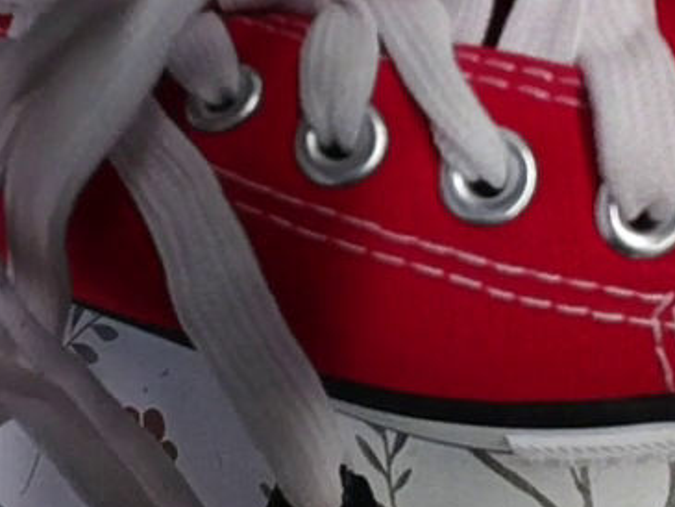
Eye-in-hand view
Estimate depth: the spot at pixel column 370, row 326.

That's 2.7 inches.

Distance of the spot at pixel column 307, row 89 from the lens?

Depth: 2.6 inches.

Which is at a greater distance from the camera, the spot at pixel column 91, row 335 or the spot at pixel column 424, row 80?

The farther one is the spot at pixel column 91, row 335.

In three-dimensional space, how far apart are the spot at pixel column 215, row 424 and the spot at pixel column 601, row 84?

It's about 3.5 inches.

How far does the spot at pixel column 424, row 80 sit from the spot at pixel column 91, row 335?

About 3.8 inches apart.

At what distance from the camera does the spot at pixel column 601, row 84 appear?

Maybe 2.2 inches.

